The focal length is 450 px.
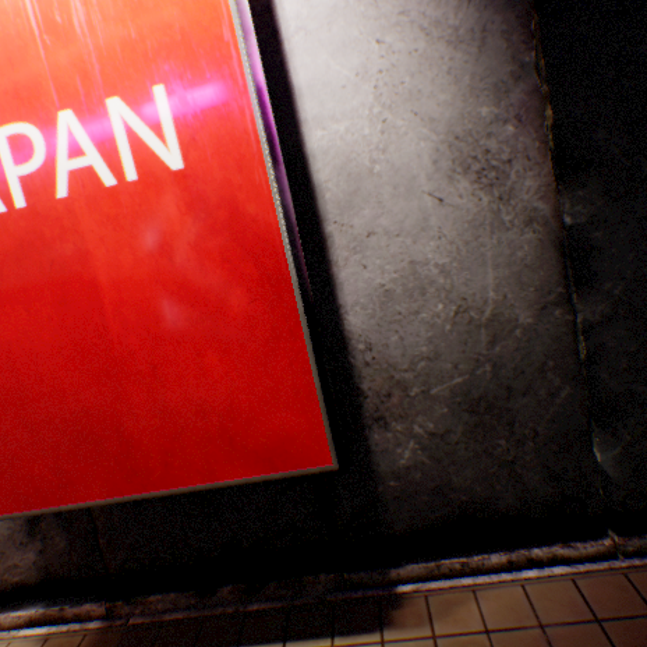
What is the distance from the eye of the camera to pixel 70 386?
2832 mm

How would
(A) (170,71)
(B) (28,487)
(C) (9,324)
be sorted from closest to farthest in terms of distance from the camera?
(A) (170,71), (C) (9,324), (B) (28,487)

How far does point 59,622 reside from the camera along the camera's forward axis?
3.95 metres

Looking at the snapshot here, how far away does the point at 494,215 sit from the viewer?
10.1 ft

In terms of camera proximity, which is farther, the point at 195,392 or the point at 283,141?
the point at 283,141

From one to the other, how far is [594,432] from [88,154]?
391 centimetres

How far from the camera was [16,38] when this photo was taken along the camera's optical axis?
233 centimetres

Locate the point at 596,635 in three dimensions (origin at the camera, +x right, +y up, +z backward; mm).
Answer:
(1673, -1896, -3013)

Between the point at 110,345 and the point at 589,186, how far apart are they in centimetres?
330

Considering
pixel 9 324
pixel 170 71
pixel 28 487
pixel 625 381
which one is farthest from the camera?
pixel 625 381

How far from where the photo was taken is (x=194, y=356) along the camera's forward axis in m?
2.74

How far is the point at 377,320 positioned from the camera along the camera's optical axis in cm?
331

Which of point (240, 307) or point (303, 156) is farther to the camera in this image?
point (303, 156)

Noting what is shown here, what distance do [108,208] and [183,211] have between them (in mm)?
459

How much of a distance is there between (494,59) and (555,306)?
173 cm

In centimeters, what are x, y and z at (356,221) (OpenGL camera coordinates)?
(23, 75, -316)

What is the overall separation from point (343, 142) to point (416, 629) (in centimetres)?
338

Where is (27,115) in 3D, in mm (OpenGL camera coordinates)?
(-1726, 1220, -2430)

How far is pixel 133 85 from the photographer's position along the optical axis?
2362 millimetres

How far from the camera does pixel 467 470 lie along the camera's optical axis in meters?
3.56

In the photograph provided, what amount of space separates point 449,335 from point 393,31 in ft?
6.97

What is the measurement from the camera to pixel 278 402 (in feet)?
9.12

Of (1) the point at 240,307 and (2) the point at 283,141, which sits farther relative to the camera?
(2) the point at 283,141
